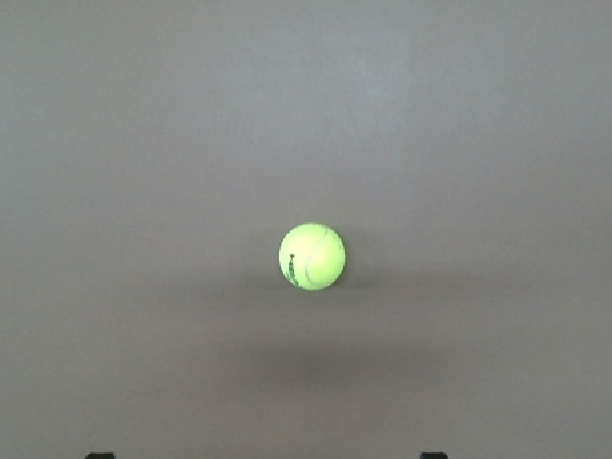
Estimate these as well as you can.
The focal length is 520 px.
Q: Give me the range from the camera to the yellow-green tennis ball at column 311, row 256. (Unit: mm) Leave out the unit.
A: 493
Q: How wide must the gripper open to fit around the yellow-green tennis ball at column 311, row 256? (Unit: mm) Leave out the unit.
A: 64
